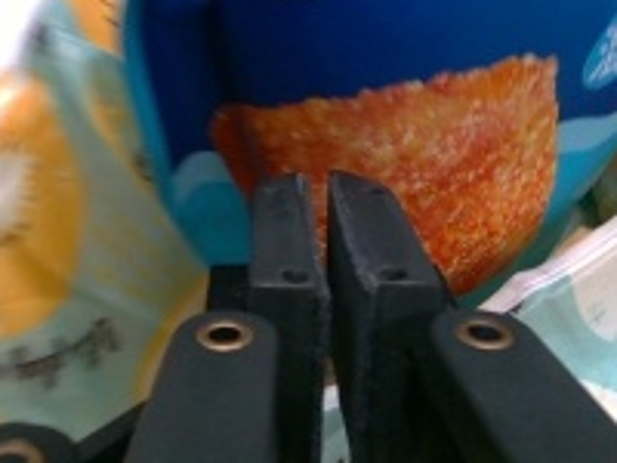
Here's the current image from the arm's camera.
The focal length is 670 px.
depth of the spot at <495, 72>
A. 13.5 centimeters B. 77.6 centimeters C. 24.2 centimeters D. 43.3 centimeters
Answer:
A
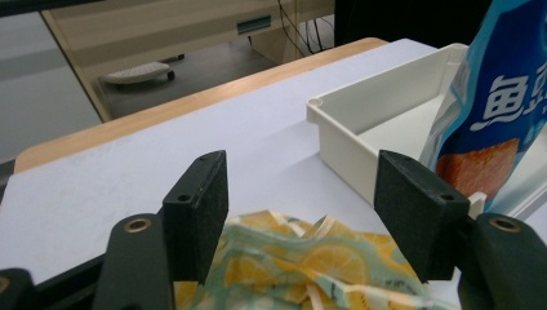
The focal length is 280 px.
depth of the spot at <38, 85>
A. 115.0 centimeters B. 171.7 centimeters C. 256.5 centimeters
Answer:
A
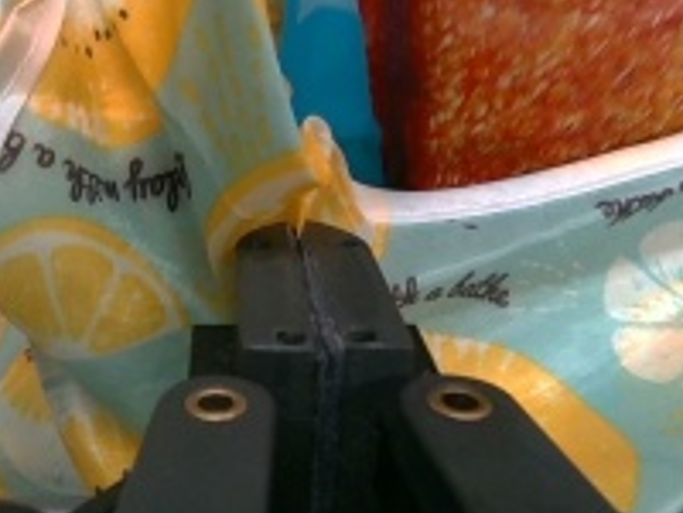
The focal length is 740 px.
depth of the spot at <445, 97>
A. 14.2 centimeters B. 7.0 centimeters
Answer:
A
